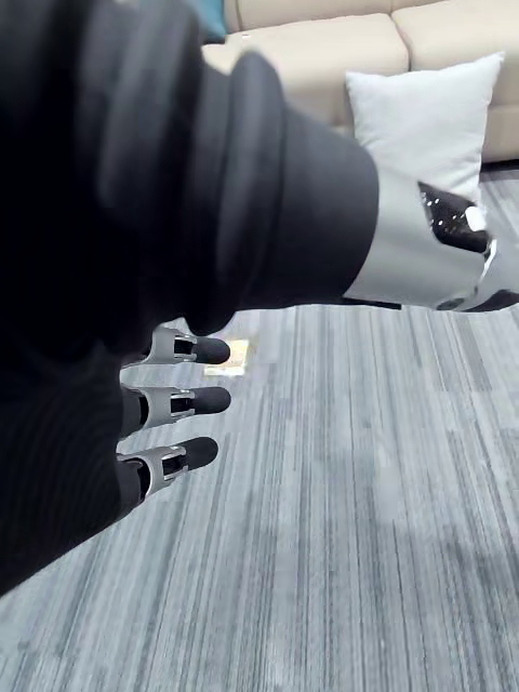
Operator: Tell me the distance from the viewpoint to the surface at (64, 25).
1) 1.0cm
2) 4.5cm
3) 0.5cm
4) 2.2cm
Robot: 2
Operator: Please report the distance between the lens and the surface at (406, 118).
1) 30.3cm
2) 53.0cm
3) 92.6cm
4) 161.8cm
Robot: 3
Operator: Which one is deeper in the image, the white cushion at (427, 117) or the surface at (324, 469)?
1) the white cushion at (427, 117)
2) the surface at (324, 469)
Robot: 1
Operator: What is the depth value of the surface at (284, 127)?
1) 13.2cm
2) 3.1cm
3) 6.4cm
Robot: 3
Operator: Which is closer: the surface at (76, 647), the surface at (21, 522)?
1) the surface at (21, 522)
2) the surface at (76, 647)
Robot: 1
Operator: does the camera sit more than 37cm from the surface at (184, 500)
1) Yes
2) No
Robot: 1
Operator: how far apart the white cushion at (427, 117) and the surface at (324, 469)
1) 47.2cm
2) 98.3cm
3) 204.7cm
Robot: 2
